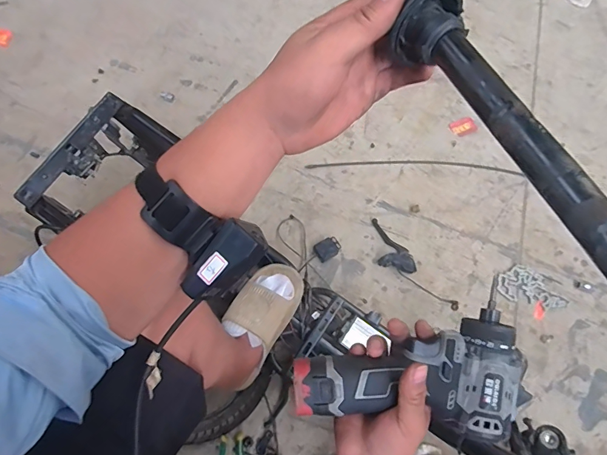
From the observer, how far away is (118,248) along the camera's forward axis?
0.296m

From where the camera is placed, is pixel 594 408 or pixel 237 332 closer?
pixel 237 332

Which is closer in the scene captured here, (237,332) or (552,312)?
(237,332)

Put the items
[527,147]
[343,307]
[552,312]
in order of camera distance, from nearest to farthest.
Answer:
[527,147] → [343,307] → [552,312]

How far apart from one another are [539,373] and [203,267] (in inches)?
37.80

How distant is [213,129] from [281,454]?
2.627 feet

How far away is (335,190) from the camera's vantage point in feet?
3.672

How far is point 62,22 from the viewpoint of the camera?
4.163ft

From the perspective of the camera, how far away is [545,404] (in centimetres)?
93.8

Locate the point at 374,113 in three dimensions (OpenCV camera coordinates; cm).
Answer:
(20.2, -32.3, 118.3)

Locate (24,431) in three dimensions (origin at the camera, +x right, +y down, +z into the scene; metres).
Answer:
(-0.179, 0.131, 0.253)

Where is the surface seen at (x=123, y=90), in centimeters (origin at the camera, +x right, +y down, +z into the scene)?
(-53.1, -40.3, 120.3)

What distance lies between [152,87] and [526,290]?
117.3 cm

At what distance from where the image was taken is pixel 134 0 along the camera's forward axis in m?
1.296

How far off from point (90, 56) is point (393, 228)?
1022 mm

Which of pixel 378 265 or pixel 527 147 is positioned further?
pixel 378 265

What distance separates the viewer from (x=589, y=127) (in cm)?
121.1

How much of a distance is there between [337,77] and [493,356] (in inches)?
10.69

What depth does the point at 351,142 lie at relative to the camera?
115.4 centimetres

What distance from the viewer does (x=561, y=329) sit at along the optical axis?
1007mm

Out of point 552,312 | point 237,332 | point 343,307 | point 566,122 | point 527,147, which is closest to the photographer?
point 527,147

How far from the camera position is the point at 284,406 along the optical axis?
89.8cm

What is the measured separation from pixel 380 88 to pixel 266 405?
0.778 metres
